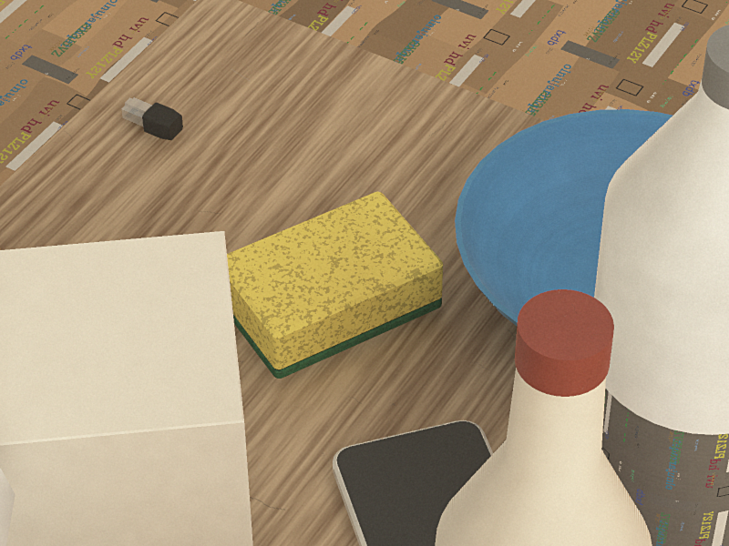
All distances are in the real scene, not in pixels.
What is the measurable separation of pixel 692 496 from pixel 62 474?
10.61 inches

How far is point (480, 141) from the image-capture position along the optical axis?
3.764 feet

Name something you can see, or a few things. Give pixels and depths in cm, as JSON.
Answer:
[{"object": "plug", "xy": [153, 118], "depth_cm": 114.1}]

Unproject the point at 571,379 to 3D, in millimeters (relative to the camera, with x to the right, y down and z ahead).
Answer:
(64, 33, 639)

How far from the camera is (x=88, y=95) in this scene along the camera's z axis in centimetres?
212.0

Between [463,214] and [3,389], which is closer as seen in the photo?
[3,389]

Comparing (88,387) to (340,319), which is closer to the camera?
(88,387)

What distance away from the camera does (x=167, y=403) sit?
0.891m

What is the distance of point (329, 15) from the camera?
220.9 centimetres

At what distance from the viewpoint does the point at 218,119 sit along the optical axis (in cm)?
116.0

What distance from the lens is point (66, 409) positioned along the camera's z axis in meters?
0.889

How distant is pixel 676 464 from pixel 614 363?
50 mm

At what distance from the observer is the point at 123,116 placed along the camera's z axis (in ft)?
3.789

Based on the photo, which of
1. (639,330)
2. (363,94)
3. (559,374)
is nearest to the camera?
(559,374)

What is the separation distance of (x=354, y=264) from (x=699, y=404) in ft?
0.936

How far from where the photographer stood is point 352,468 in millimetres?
977

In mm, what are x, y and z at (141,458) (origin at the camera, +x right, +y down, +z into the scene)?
(-96, 80, 894)

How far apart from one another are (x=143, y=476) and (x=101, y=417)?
0.116 feet
